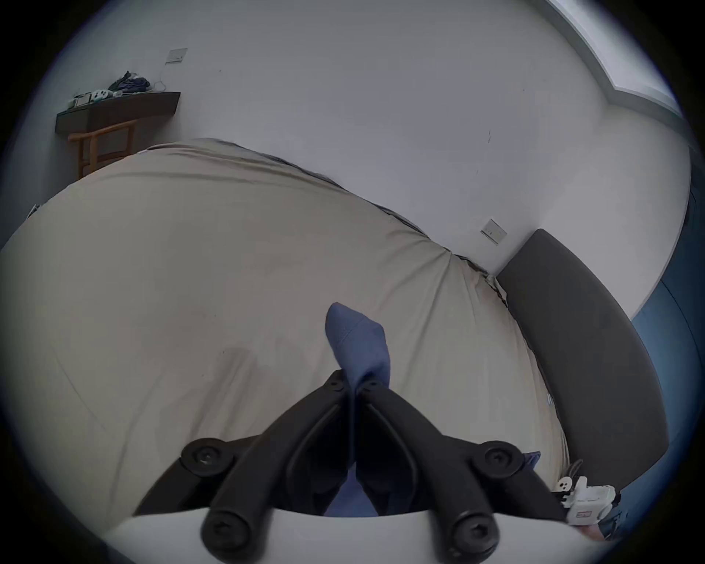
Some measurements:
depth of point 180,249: 287 millimeters.
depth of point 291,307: 333 millimeters.
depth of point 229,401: 189 millimeters.
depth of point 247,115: 717 millimeters.
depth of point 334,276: 445 millimeters.
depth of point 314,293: 380 millimeters.
